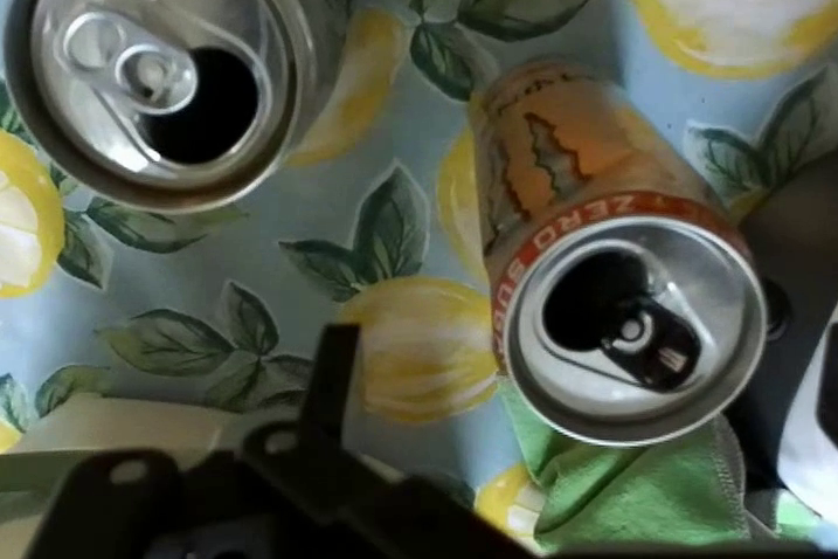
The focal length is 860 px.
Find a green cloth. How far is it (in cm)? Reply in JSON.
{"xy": [641, 494], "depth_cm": 32.8}
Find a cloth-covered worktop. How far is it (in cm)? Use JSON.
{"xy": [208, 271], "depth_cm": 33.6}
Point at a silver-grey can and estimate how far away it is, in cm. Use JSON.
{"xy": [161, 57], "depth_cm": 15.2}
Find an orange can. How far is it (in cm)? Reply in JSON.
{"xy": [606, 233], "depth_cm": 16.9}
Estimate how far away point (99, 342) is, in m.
0.351
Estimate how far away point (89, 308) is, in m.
0.344
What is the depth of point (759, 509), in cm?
34.2
